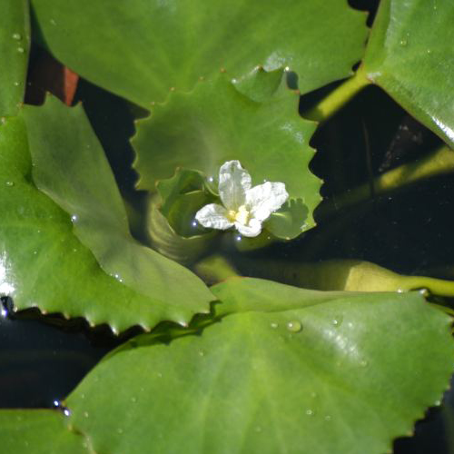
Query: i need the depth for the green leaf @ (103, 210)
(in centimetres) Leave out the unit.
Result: 19.1
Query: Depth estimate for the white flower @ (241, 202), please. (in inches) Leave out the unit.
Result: 7.6
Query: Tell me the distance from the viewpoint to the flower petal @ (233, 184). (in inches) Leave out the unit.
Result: 7.5
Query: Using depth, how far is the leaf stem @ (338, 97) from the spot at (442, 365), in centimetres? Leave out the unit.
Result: 6.5
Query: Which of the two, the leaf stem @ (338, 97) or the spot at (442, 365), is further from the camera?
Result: leaf stem @ (338, 97)
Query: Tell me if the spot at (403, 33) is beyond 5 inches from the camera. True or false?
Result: True.
